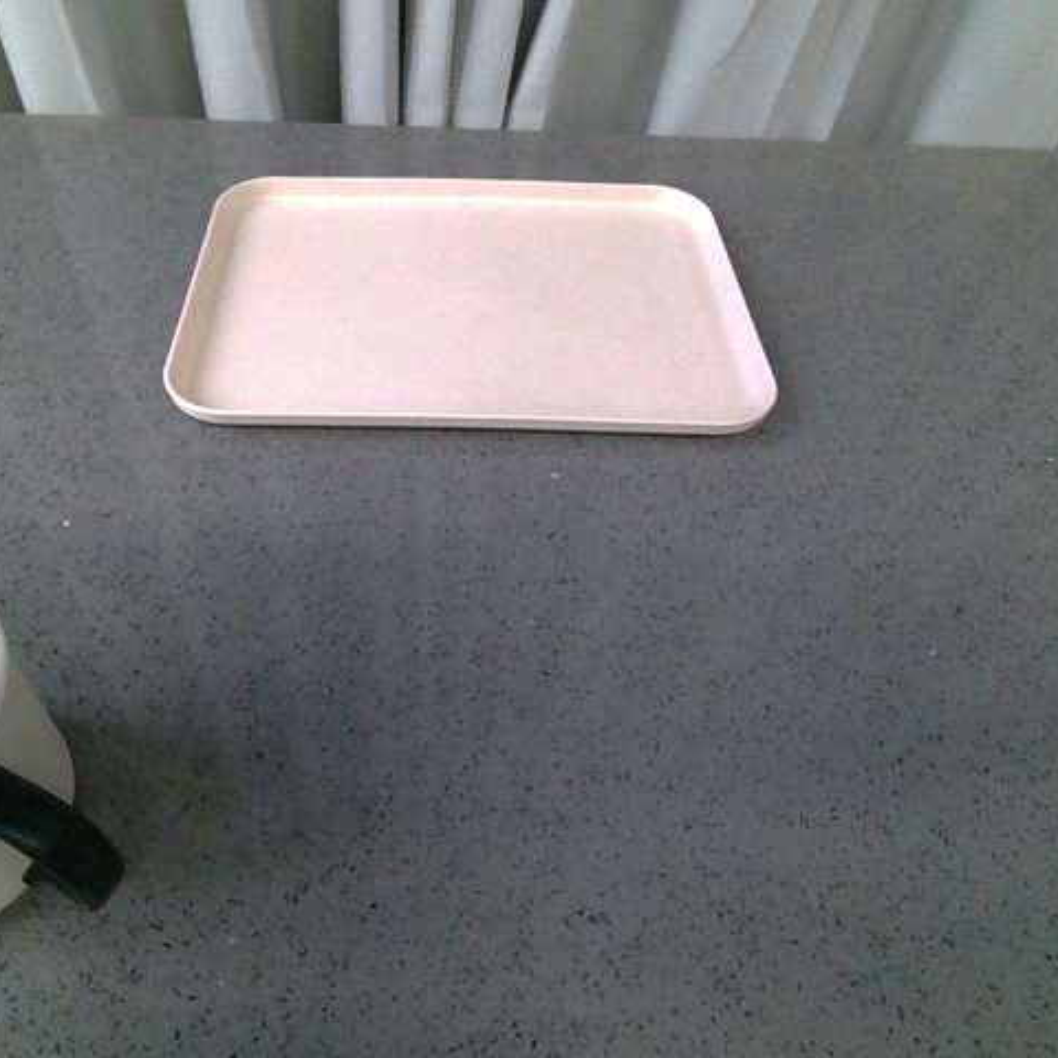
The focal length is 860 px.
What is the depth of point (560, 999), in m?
0.270
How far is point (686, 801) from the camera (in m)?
0.314
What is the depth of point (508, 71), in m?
0.611
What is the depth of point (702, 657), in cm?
35.1
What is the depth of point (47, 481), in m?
0.407
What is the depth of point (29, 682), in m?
0.334
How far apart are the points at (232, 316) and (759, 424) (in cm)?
29.1
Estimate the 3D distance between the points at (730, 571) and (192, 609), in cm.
23.5
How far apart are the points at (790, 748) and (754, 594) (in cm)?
7.1
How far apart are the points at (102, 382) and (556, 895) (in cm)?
33.7
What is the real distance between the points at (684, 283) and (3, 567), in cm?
40.6
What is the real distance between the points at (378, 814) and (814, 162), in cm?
56.3
